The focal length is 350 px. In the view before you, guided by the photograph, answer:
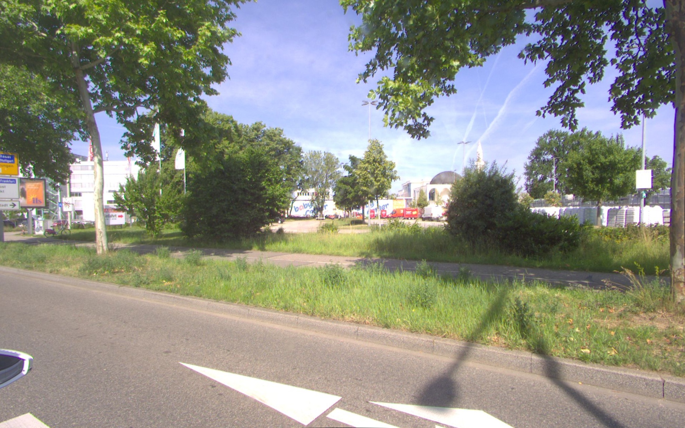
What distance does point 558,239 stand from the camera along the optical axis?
11.7 m

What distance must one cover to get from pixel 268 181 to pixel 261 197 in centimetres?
122

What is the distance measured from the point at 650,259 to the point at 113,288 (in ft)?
44.8

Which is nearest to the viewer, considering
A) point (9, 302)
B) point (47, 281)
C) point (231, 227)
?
point (9, 302)

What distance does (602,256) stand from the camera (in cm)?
981

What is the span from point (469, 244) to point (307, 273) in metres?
7.22

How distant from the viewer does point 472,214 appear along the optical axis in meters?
13.0

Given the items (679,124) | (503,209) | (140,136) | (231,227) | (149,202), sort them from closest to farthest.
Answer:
1. (679,124)
2. (503,209)
3. (140,136)
4. (231,227)
5. (149,202)

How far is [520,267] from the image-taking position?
10.6m

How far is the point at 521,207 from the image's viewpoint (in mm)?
12428

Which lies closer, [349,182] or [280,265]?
[280,265]

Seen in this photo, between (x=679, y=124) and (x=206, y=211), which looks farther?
(x=206, y=211)

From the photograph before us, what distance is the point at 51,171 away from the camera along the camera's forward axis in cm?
2050

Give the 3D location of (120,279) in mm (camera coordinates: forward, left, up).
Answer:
(8382, 5336, -1357)

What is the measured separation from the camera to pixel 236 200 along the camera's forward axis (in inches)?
755

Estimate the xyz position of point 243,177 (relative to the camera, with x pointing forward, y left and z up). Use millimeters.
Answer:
(19085, 5436, 2233)

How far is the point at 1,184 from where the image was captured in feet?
59.5

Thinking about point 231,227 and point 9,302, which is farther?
point 231,227

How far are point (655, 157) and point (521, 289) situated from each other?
50.0 meters

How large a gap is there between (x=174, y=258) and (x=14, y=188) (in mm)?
12892

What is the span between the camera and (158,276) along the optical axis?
8.34 meters

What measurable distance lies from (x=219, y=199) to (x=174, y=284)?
11.2 metres

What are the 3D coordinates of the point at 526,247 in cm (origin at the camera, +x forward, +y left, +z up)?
(1166, -612, -85)
